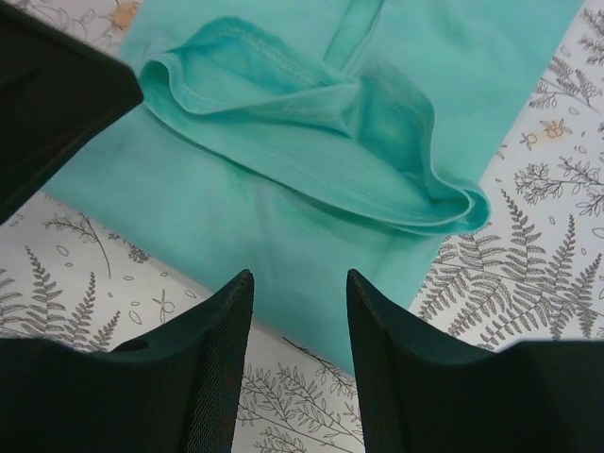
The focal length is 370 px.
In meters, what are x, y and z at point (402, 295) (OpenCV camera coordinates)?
(0.053, 0.034, 0.196)

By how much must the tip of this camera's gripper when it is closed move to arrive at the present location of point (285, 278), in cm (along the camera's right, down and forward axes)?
(-0.8, 0.7, 5.1)

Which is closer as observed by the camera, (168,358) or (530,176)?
(168,358)

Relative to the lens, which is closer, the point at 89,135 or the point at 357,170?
the point at 89,135

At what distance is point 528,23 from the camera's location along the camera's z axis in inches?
8.49

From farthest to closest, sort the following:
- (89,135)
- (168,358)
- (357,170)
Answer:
(357,170) > (89,135) > (168,358)

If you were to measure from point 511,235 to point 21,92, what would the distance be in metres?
0.235

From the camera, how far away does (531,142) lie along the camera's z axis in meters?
0.219

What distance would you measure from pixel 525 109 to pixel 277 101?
0.503 ft

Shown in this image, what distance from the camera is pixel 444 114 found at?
0.695 ft

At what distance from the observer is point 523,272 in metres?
0.216

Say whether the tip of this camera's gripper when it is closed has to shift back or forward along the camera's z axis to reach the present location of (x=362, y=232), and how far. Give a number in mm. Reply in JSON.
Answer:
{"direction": "forward", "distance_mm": 49}

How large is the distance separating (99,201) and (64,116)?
105 millimetres

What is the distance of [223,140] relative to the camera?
19.3 cm

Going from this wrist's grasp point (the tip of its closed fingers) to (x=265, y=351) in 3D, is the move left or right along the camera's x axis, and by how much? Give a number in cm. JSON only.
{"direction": "left", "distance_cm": 2.0}

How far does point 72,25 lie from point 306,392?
26.3cm

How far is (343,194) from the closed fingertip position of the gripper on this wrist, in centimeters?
5.4

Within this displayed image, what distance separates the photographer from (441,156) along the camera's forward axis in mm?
209

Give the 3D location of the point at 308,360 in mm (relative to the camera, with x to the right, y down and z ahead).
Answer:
(3, 76, 215)

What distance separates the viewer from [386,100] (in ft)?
0.630

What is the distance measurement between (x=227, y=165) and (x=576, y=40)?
222 millimetres

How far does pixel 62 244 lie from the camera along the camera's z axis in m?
0.220

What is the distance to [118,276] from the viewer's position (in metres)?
0.219

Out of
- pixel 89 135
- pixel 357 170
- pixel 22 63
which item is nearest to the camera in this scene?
pixel 22 63

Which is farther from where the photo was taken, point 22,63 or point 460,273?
point 460,273

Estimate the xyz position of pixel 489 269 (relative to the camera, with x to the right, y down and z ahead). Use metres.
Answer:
(0.110, 0.023, 0.216)

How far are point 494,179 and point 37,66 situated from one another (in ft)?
0.725
